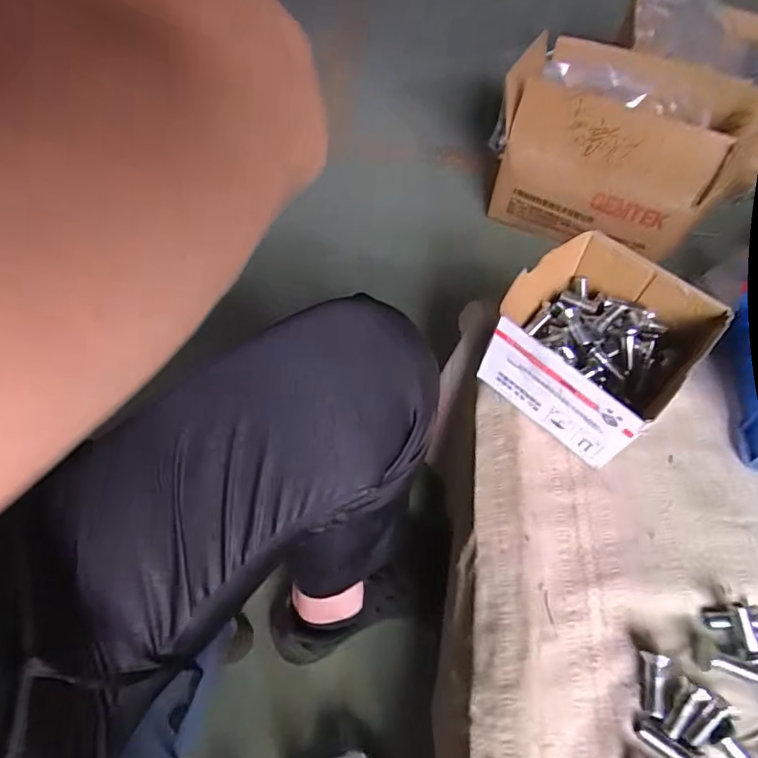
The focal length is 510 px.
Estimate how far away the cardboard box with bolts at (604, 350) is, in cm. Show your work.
Edge pixels: (653, 262), (529, 419)
Physical size ≈ 16.8 cm
Size in pixels = √((653 − 529)² + (419 − 262)²) = 200 px
Depth = focal length × physical size / size in pixels = 510 × 16.8 / 200 = 42.8 cm
